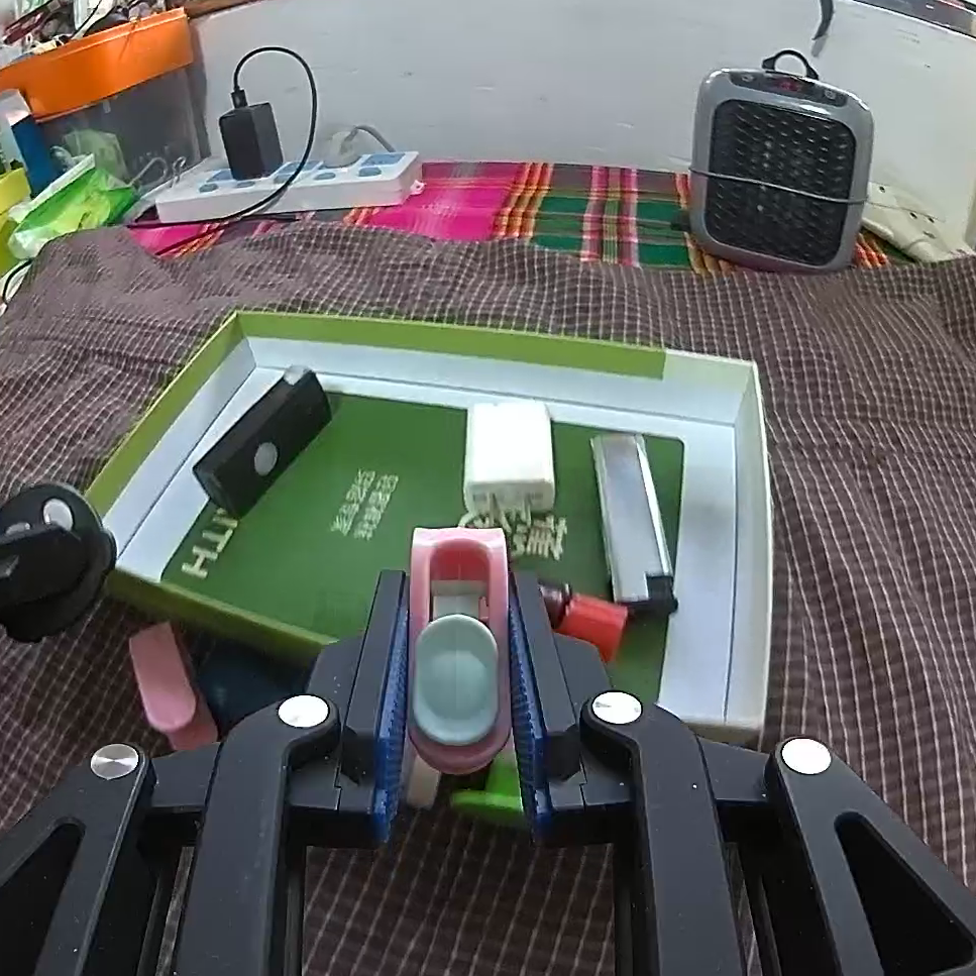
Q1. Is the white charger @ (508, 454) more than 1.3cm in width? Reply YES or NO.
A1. YES

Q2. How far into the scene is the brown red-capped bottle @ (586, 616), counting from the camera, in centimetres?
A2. 16.5cm

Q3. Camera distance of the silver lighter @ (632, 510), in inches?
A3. 8.3in

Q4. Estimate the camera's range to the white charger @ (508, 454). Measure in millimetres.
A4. 224mm

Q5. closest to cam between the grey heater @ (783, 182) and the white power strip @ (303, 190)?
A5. The grey heater

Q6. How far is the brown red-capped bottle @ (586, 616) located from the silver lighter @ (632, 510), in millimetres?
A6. 59mm

